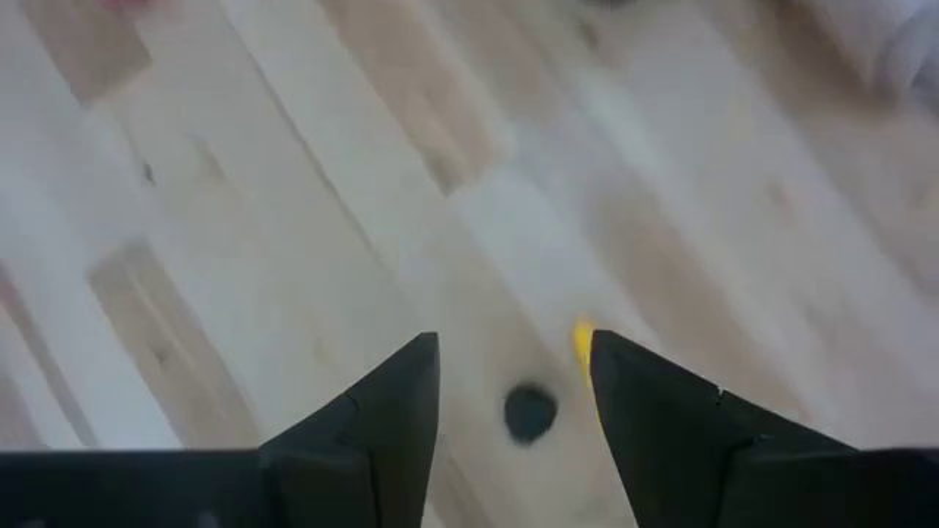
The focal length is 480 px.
Before approaching the small dark round berry seen at (530, 414), the arm must first move 17 millimeters to the right and 87 millimeters down.
In this image, the depth of the small dark round berry seen at (530, 414) is roughly 224 millimeters.
